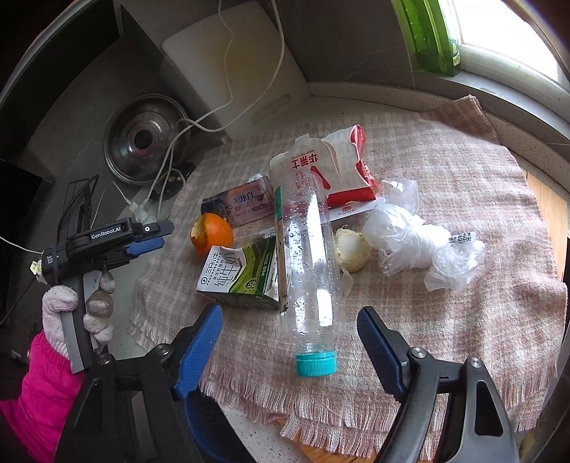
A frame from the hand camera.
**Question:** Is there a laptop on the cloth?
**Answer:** No, there isn't.

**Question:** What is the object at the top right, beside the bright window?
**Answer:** A green bottle

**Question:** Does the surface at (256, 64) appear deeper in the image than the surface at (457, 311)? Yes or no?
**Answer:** yes

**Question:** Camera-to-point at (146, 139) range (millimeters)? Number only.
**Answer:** 505

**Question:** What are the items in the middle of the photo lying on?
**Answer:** They are lying on a light, woven cloth with fringed edges.

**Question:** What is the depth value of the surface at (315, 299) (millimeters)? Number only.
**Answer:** 155

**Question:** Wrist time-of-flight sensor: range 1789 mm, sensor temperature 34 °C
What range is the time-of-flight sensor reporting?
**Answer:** 1789 mm

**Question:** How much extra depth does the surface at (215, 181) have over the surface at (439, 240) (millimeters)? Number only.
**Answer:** 300

